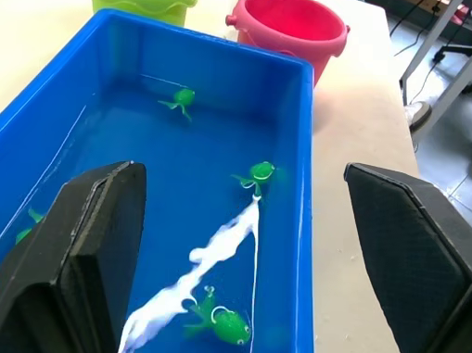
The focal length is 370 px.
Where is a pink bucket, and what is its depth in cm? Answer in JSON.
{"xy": [291, 24], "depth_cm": 38.0}
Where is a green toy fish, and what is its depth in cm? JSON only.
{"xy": [260, 172], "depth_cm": 28.9}
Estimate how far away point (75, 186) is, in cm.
7.2
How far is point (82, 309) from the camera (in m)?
0.062
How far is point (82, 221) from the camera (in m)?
0.063
